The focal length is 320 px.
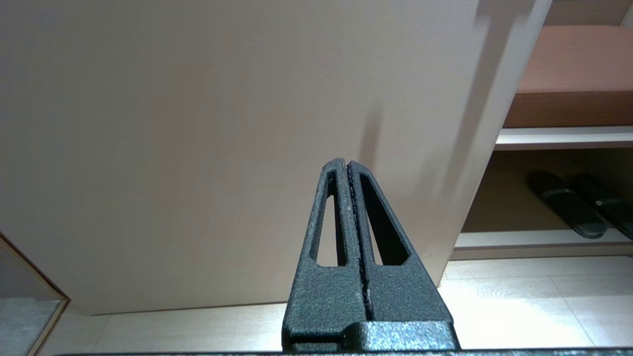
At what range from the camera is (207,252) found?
0.703 m

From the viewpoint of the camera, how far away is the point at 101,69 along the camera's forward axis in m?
0.433

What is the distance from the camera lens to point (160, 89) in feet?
1.496

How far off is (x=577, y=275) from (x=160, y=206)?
1077mm

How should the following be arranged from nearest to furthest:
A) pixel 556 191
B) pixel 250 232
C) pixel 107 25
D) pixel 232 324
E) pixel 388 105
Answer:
pixel 107 25
pixel 388 105
pixel 250 232
pixel 232 324
pixel 556 191

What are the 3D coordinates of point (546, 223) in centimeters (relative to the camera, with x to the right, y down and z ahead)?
(67.1, 12.0, 93.9)

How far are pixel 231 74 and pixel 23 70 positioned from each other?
27.4 centimetres

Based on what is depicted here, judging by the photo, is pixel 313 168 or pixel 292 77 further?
pixel 313 168

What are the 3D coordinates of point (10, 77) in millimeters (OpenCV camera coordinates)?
(-416, -142, 431)

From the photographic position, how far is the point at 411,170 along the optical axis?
0.587m

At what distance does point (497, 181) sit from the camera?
3.502ft

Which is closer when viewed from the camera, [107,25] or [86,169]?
[107,25]

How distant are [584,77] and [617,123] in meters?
0.145

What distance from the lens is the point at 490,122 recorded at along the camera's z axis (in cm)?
52.9

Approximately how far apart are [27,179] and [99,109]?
0.713ft

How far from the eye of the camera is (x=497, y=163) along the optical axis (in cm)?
112.7

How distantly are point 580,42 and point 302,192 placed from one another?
2.557 feet

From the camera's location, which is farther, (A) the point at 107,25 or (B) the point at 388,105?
(B) the point at 388,105

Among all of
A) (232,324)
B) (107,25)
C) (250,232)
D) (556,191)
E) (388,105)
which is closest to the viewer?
(107,25)

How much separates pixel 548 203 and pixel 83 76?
119.7 cm

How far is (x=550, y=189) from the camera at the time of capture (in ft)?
3.307

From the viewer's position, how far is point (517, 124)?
67.8 cm

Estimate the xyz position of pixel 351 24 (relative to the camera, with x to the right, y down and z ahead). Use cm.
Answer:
(4.4, -20.6, 41.8)
